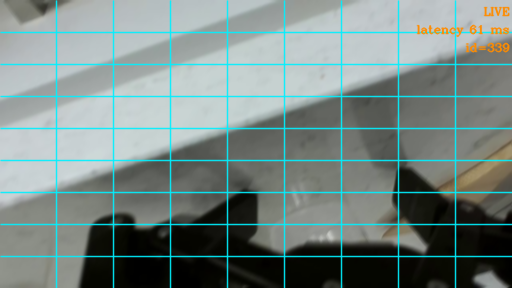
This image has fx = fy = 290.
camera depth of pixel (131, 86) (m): 0.111
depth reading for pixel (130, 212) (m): 0.125
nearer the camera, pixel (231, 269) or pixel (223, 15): pixel (231, 269)
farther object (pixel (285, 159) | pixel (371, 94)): pixel (285, 159)
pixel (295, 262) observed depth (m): 0.077
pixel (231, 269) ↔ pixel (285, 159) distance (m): 0.047
